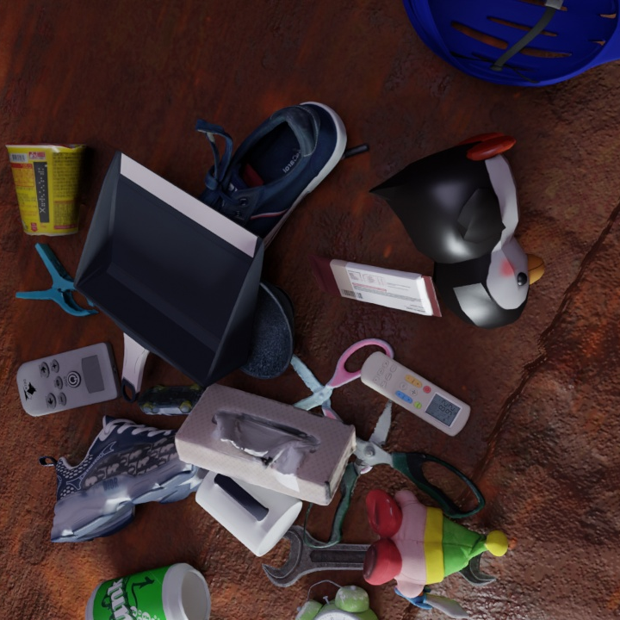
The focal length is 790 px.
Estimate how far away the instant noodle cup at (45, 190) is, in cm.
99.9
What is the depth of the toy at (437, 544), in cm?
82.1
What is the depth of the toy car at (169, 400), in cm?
97.3
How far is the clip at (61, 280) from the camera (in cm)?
103.1
